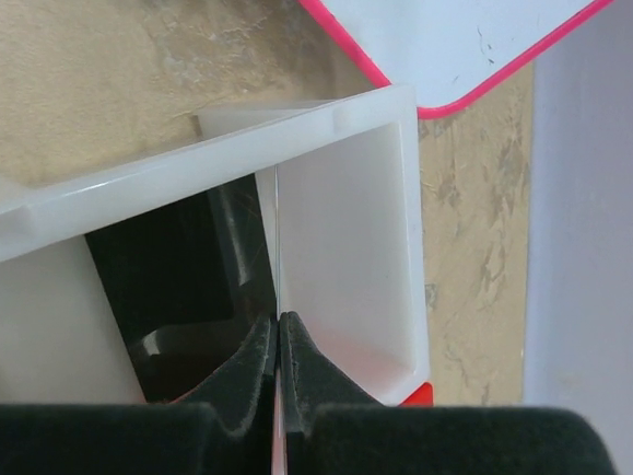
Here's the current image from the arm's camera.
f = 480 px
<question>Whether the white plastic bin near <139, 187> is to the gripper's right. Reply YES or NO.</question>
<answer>NO</answer>
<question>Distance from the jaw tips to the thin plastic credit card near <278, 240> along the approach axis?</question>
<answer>approx. 6.5 centimetres</answer>
